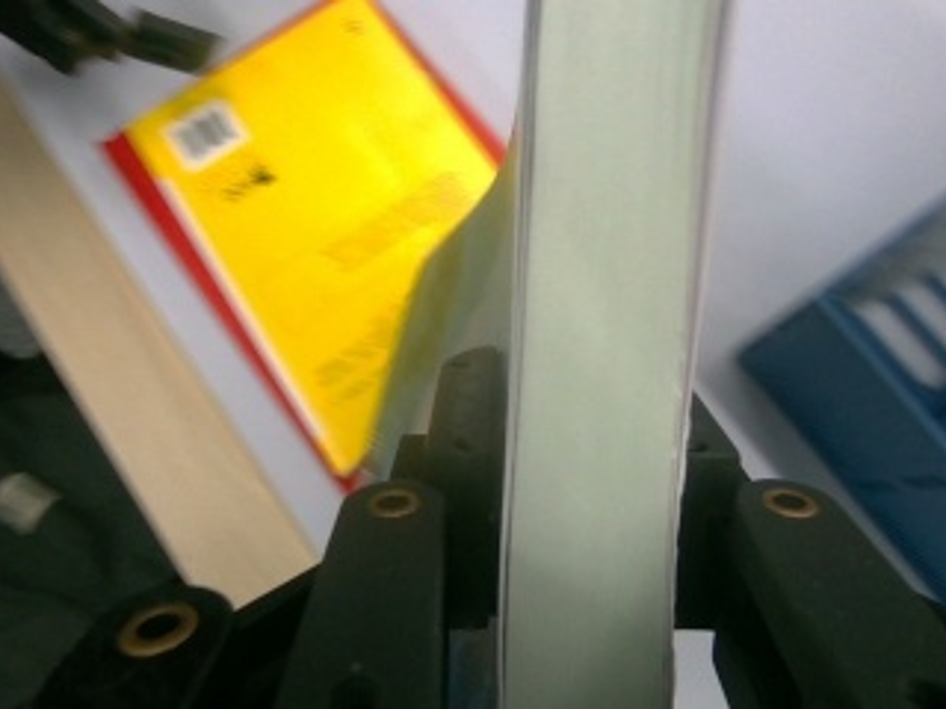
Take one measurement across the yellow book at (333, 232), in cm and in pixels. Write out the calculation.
Actual span ~ 16.2 cm
Opposite edges: (220, 313), (477, 130)
Span in the image = sqrt((477 - 220)**2 + (313 - 130)**2) = 315 px
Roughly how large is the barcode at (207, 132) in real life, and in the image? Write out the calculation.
Actual span ~ 3.4 cm
Opposite edges: (178, 150), (235, 117)
Span in the image = sqrt((235 - 178)**2 + (150 - 117)**2) = 66 px
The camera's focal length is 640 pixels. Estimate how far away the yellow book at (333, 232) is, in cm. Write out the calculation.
Depth = focal length * actual span / span in the image = 640 * 16.2 / 315 = 32.9 cm
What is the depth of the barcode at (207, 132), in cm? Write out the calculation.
Depth = focal length * actual span / span in the image = 640 * 3.4 / 66 = 33.0 cm
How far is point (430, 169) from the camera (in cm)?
32.3
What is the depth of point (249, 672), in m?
0.063
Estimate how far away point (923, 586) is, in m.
0.301
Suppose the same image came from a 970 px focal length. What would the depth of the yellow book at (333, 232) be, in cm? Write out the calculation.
Depth = focal length * actual span / span in the image = 970 * 16.2 / 315 = 49.9 cm
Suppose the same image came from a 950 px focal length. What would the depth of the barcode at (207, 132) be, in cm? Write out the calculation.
Depth = focal length * actual span / span in the image = 950 * 3.4 / 66 = 48.9 cm
